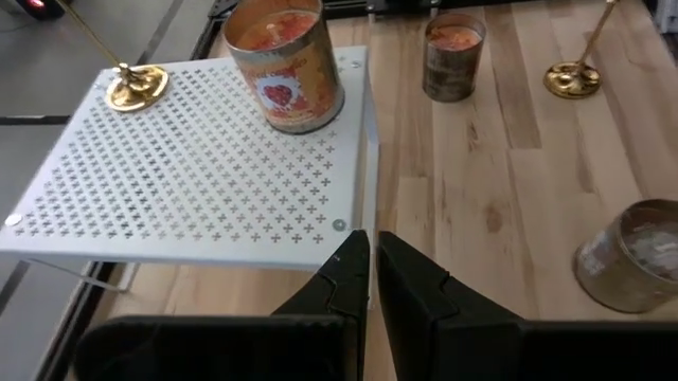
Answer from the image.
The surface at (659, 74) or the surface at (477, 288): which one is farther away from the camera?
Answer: The surface at (659, 74).
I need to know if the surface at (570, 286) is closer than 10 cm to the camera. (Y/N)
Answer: N.
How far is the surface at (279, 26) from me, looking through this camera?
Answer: 26.7 cm.
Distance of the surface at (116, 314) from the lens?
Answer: 41.3 cm.
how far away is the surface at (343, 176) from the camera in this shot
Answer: 27.1 cm.
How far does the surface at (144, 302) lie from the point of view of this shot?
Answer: 41.5 cm.
